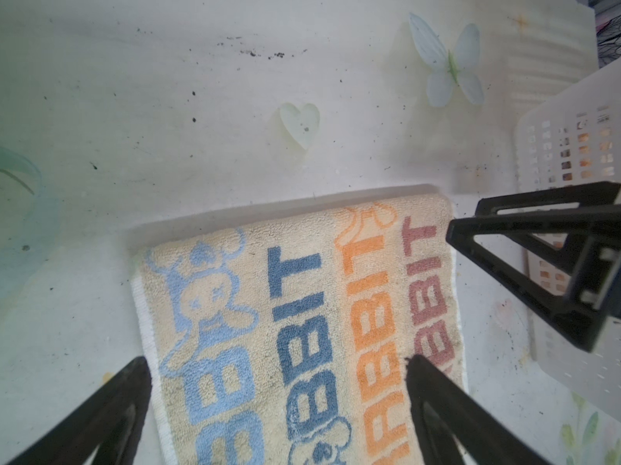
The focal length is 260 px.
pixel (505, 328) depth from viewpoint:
32.1 centimeters
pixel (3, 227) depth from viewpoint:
11.4 centimeters
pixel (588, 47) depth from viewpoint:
42.0 centimeters
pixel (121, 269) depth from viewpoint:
13.9 centimeters
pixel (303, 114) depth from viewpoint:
19.6 centimeters
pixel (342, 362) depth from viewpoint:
21.0 centimeters
